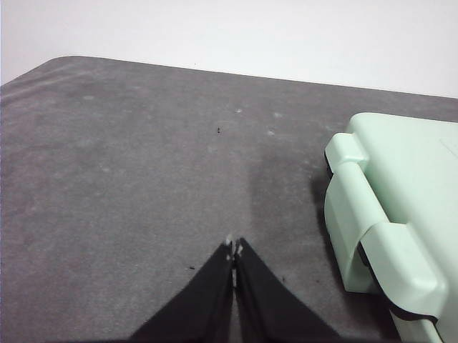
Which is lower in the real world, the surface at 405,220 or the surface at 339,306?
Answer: The surface at 339,306
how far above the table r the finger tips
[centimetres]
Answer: 11.4 cm
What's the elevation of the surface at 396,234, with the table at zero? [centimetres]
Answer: 7.9 cm
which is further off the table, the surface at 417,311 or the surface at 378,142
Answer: The surface at 378,142
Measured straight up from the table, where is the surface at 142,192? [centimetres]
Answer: 0.0 cm
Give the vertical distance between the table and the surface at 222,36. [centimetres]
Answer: 7.0 cm
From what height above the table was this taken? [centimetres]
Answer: 20.7 cm
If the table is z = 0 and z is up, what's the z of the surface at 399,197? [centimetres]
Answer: 8.3 cm
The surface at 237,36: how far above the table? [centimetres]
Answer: 7.3 cm
